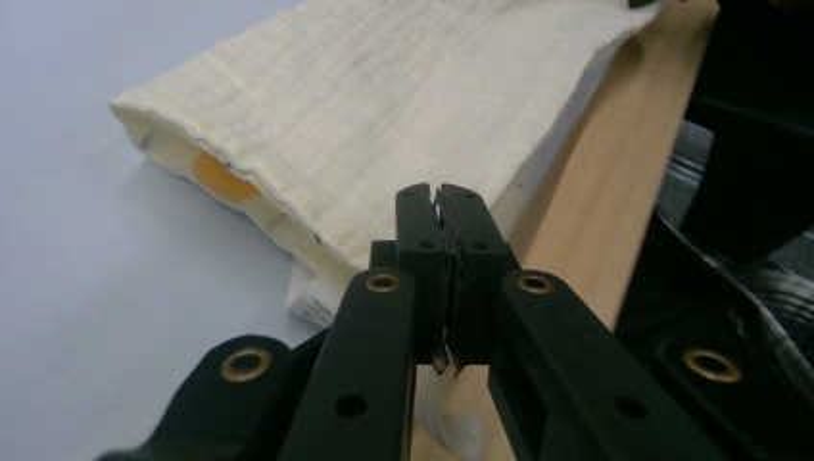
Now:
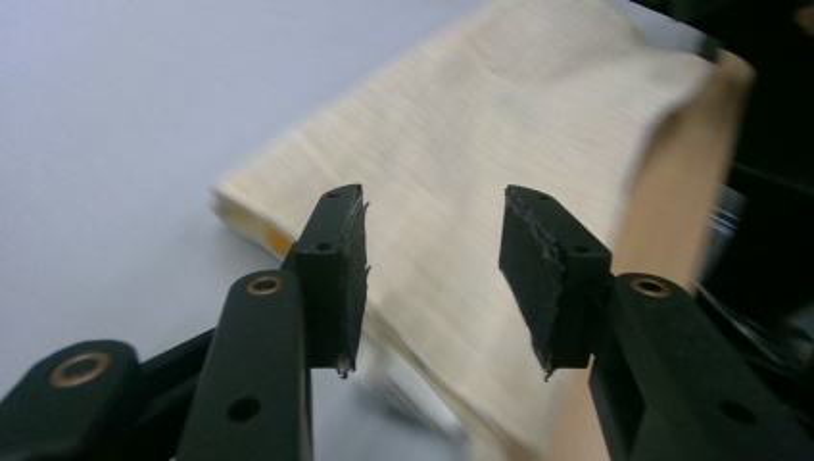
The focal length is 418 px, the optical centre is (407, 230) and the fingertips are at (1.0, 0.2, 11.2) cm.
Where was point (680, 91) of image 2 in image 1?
[641, 20]
